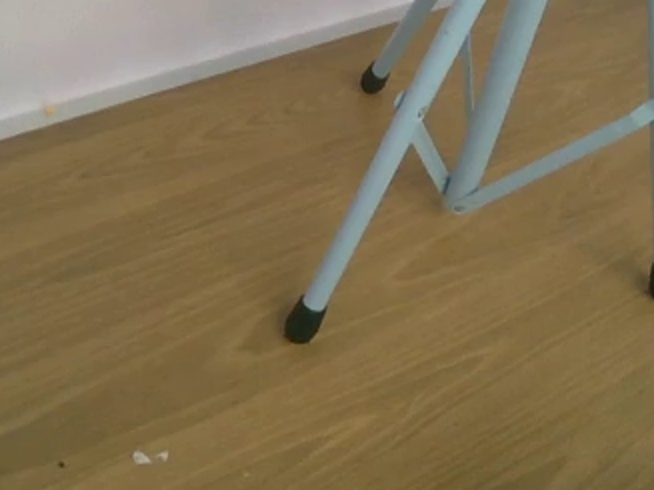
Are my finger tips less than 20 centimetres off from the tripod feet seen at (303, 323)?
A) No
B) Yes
A
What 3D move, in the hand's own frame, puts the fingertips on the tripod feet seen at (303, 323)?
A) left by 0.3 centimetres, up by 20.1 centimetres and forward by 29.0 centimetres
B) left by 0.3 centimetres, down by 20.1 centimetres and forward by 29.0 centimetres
B
